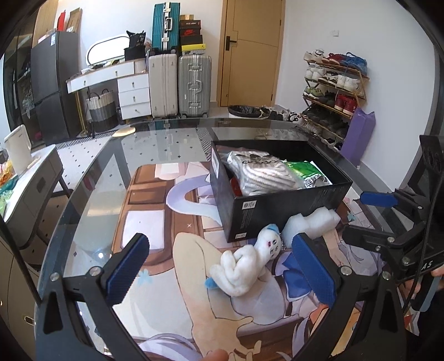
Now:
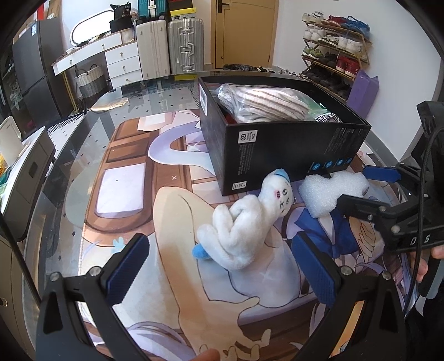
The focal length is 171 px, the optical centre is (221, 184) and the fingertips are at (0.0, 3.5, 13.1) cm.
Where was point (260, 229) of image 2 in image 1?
[255, 269]
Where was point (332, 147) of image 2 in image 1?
[315, 204]
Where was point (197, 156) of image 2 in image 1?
[207, 208]
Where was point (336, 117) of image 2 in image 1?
[322, 176]
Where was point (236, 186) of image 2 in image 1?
[238, 236]
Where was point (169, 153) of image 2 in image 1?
[184, 203]
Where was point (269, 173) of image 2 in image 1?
[263, 227]
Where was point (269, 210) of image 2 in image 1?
[261, 255]
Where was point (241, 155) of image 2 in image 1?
[243, 216]
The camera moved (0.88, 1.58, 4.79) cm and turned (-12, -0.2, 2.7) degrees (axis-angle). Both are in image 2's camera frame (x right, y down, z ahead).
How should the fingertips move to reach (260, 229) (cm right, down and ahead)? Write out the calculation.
Match in image 1: (255, 269)
Lens distortion: too large to triangulate
Estimated depth ~ 10.6 cm
Right of the camera = (x - centre x) * depth / focal length = (260 - 221) * 10.6 / 171 = 2.4 cm
Down from the camera = (y - centre y) * depth / focal length = (229 - 184) * 10.6 / 171 = 2.8 cm
From the fingertips = (right, down, depth) - fingertips = (2.4, 2.8, 10.6) - (0.0, 3.5, 13.1) = (2.4, -0.7, -2.5) cm
If I closed now, would that point be between the fingertips? maybe
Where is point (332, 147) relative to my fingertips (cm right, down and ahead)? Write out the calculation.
Match in image 1: (315, 204)
Lens distortion: too large to triangulate
Estimated depth ~ 13.9 cm
Right of the camera ~ 10.9 cm
Down from the camera ~ -3.6 cm
From the fingertips = (right, down, depth) - fingertips = (10.9, -3.6, 13.9) - (0.0, 3.5, 13.1) = (10.9, -7.1, 0.8) cm
If I closed now, would that point be between the fingertips? no
